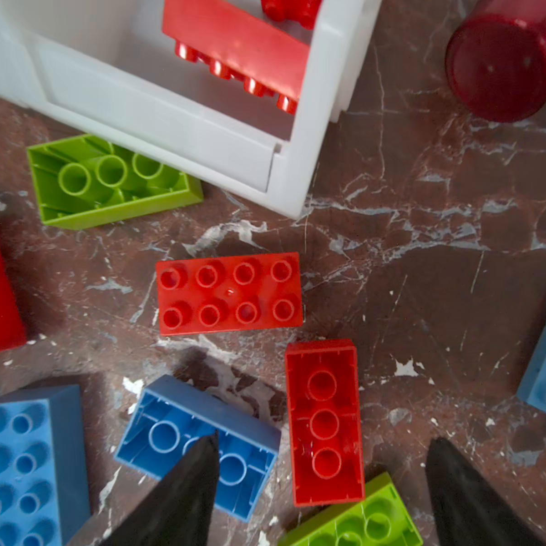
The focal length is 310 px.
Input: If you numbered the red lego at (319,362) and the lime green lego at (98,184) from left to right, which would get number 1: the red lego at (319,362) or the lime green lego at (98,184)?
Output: the lime green lego
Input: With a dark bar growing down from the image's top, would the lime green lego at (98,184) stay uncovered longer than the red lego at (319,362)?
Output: no
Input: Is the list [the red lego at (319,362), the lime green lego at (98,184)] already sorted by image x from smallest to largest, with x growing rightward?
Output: no
